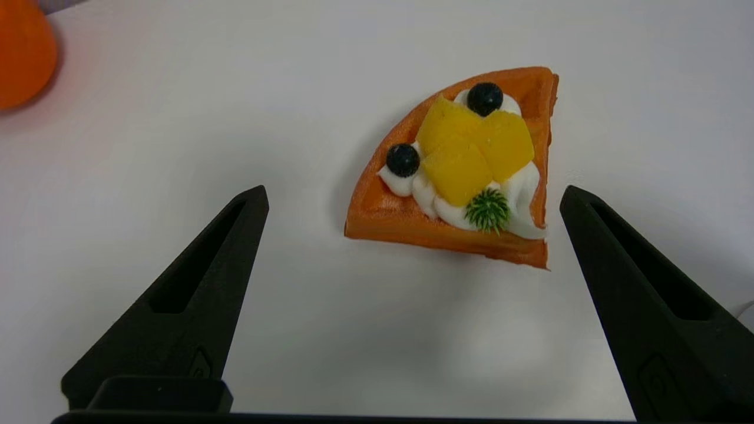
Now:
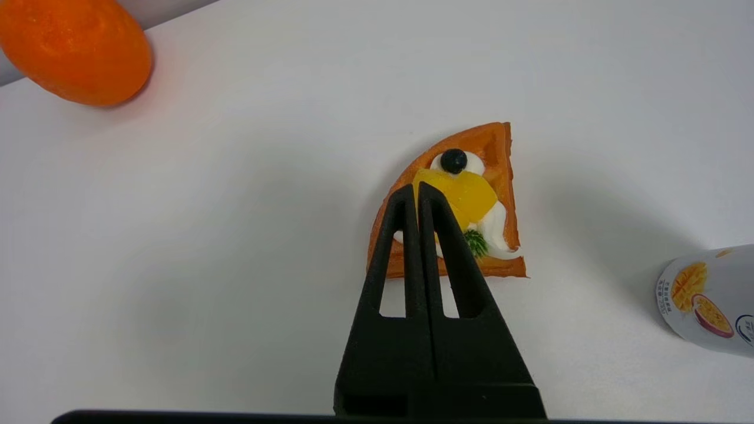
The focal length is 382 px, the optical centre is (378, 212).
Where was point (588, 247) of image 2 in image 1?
hidden
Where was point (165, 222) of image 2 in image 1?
[82, 262]
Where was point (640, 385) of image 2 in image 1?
out of view
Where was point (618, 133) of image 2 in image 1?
[660, 141]
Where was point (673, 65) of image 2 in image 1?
[719, 58]
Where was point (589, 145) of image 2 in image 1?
[626, 156]
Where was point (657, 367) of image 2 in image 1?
out of view
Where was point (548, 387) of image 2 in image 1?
out of view
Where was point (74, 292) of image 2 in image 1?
out of view
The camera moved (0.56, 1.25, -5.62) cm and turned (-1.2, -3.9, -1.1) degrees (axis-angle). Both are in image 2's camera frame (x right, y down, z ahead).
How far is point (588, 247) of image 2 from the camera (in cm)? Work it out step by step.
In image 1: hidden, so can't triangulate
Depth by eye: about 22.3 cm
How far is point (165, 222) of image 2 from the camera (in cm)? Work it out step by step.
In image 1: (82, 262)
Lens distortion: small
Without the rotation = (82, 262) rotated by (1.2, 3.9, 1.1) degrees = (121, 247)
Disparity in x = 121 - 165 = -44 px
Pixels from centre = 121 - 378 = -257 px
Depth = (focal length * move right - pixels from centre * move ahead) / disparity = (382 * 0.56 - (-257) * (-5.62)) / (-44) = (213.92 - 1444.34) / (-44) = -1230.42 / (-44) = 28.0 cm
